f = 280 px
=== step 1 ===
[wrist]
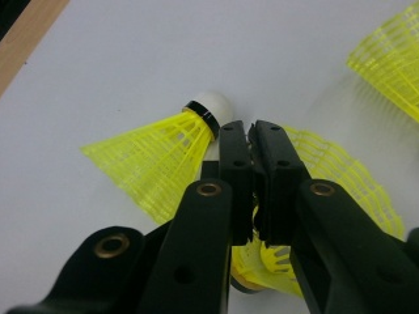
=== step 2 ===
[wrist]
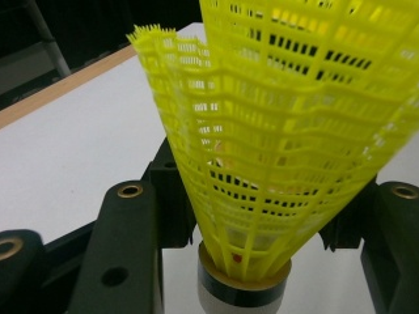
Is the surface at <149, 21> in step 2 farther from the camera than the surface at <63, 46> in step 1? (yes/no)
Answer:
Yes.
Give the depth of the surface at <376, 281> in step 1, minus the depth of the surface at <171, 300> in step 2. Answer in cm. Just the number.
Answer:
-11.0
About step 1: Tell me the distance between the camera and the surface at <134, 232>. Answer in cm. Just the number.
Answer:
6.5
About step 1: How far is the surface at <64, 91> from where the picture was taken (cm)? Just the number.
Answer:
24.0
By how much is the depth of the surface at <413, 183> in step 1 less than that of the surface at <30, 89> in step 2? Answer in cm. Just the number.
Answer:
146.5
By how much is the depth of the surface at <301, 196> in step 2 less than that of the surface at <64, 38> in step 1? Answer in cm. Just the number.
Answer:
19.6
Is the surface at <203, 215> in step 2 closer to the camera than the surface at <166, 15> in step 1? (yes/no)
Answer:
Yes.
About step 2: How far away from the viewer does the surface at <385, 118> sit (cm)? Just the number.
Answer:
5.1
